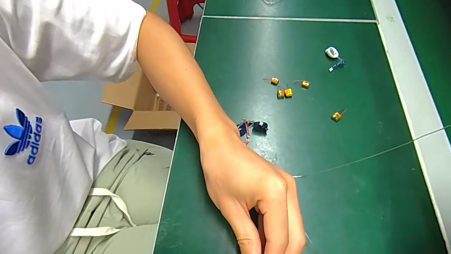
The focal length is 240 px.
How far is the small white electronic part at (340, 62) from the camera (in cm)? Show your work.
Opposite edges: (328, 47), (337, 67)
True size ≈ 3.4 cm
Size in pixels = √((337 - 328)² + (67 - 47)²) = 22 px
Depth = focal length · true size / size in pixels = 240 · 3.4 / 22 = 37.1 cm
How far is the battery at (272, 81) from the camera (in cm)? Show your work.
Opposite edges: (263, 78), (277, 84)
True size ≈ 2.3 cm
Size in pixels = √((277 - 263)² + (84 - 78)²) = 15 px
Depth = focal length · true size / size in pixels = 240 · 2.3 / 15 = 36.8 cm
